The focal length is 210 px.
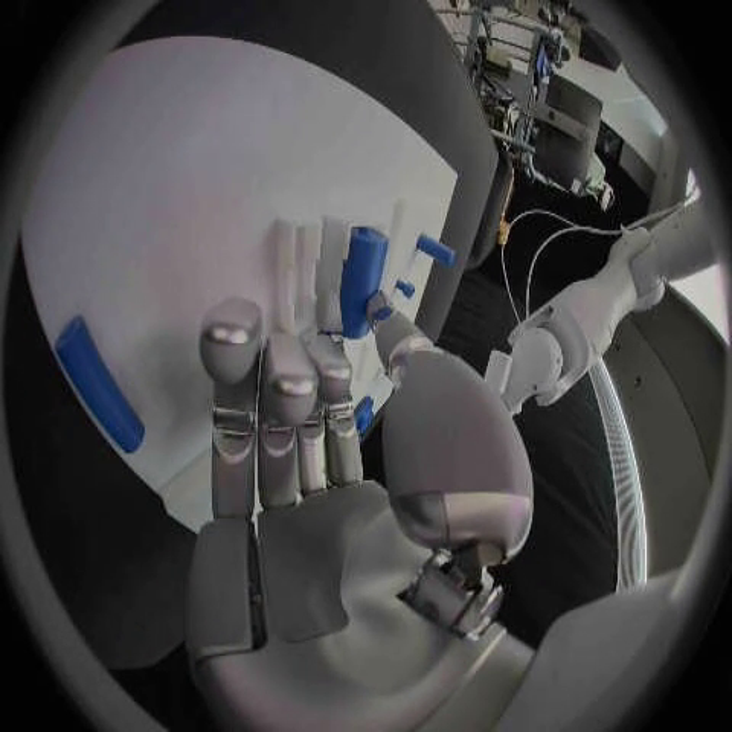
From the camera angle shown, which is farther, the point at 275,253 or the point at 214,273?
the point at 275,253

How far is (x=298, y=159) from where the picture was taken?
0.251ft

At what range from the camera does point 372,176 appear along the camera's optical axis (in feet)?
0.386

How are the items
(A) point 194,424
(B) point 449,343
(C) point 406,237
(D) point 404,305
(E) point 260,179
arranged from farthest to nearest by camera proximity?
(B) point 449,343, (D) point 404,305, (C) point 406,237, (A) point 194,424, (E) point 260,179

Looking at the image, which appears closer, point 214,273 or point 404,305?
point 214,273

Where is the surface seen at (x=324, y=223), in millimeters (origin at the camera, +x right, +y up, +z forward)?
(-22, 65, 108)

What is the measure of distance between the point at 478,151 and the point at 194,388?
0.473 metres

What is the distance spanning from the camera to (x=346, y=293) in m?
0.124

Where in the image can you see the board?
[182, 185]

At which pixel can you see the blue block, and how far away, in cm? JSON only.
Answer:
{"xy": [360, 279], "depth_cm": 11.8}

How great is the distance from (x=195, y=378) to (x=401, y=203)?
7.20 inches

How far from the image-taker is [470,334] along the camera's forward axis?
1496 millimetres

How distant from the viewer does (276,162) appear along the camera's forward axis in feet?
0.229

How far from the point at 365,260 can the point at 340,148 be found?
54 mm

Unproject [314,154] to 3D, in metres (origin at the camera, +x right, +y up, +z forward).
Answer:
(-0.024, 0.084, 0.081)

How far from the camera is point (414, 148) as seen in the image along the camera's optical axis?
0.442 ft

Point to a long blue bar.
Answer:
(99, 380)

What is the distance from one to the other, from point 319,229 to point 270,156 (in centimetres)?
4.5

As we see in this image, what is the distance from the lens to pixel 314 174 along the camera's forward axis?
0.088m

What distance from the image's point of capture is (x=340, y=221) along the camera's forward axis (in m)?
0.117
